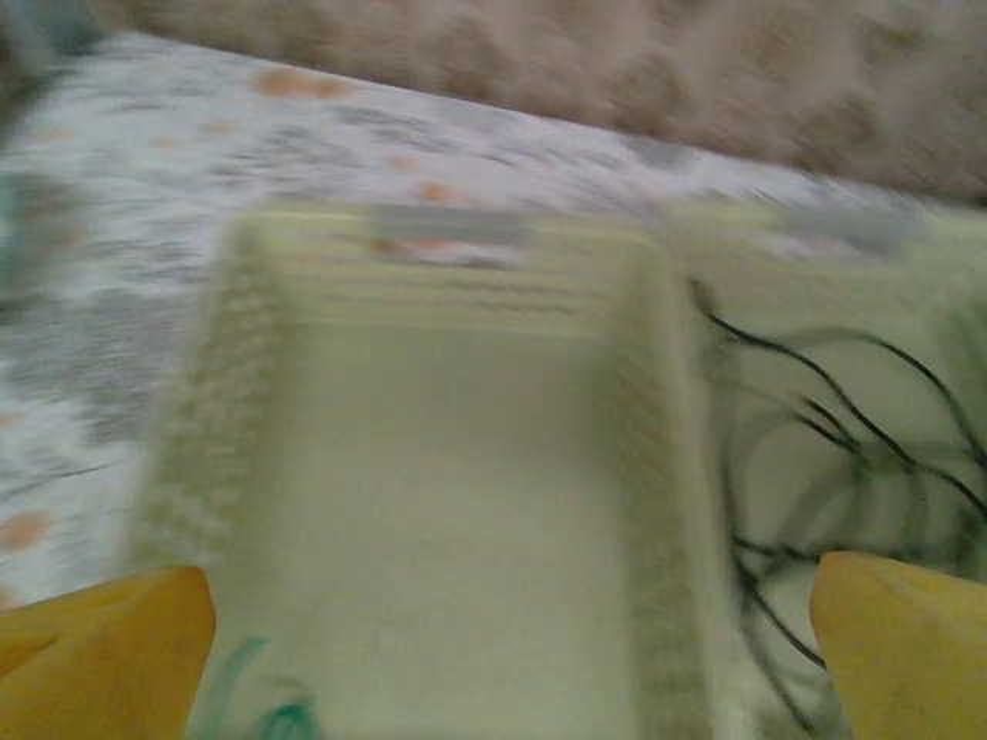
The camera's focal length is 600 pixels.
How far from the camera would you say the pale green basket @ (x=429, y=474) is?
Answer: approximately 31.2 centimetres
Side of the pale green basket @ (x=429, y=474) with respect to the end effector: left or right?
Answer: left
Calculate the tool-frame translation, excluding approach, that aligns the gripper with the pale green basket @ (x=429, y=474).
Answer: 3.8 centimetres to the left, 11.2 centimetres down
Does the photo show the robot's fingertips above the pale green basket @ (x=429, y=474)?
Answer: no
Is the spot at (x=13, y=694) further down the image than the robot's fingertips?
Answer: yes
